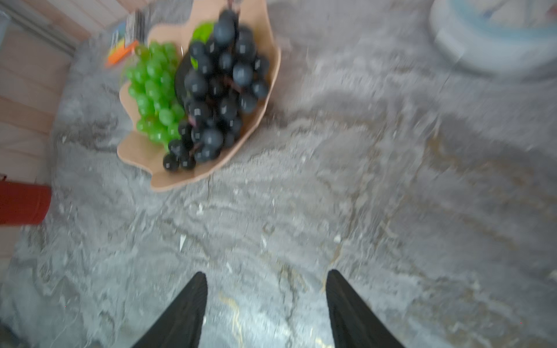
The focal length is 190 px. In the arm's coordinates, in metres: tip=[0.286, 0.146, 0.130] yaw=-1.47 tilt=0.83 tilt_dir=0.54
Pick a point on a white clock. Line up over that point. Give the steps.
White clock: pixel (494, 36)
Spot straight below the gripper: (318, 254)
Error right in the image ≈ 0.153 m
Error up in the image ≈ 0.161 m
Image right, in the arm's axes = (cos(yaw), sin(yaw)) = (cos(-1.47), sin(-1.47)) = (0.101, -0.995)
Image up, in the arm's axes = (-sin(yaw), cos(yaw)) = (0.995, 0.101)
Move = error right × image right + error up × image up = 0.153 × (0.101, -0.995) + 0.161 × (0.995, 0.101) = (0.176, -0.136) m
New position = tip + move = (0.286, 0.146) + (0.176, -0.136) = (0.462, 0.010) m
Length of the move = √(0.176² + (-0.136)²) = 0.222 m
Lined up already (within 0.02 m)? 0.222 ≥ 0.02, so no
